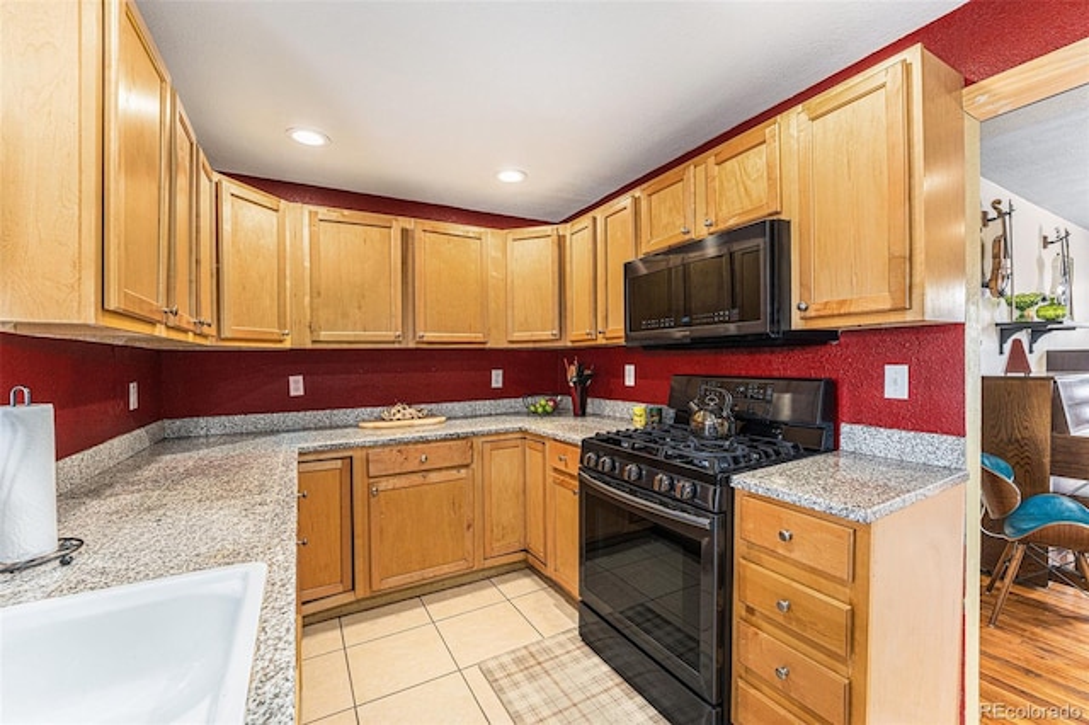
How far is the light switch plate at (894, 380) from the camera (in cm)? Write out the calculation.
Edge pixels: (896, 364), (896, 400)
Physical size ≈ 13.5 cm
Size in the image = 400 − 364 = 36 px
Focal length ≈ 490 px
Depth = focal length × physical size / size in the image = 490 × 13.5 / 36 = 183.8 cm
